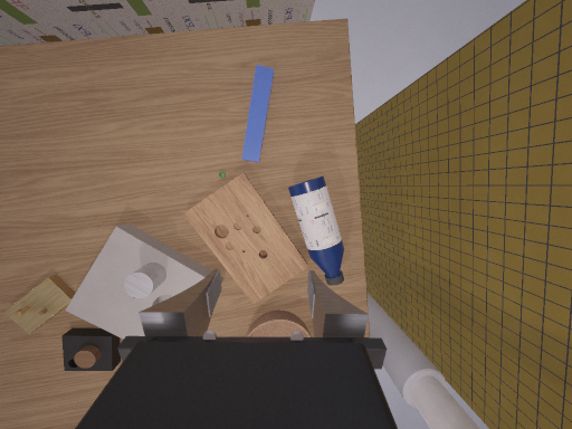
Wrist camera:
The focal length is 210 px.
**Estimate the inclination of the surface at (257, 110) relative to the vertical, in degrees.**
90

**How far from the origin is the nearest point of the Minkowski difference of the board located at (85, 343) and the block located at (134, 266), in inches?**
0.6

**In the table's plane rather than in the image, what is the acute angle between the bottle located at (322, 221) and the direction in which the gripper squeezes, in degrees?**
71

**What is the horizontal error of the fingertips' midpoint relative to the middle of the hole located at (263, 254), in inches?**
2.1

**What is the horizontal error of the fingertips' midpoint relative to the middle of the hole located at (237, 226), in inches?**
1.9

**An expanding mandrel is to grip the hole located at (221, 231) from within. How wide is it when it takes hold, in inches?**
0.9

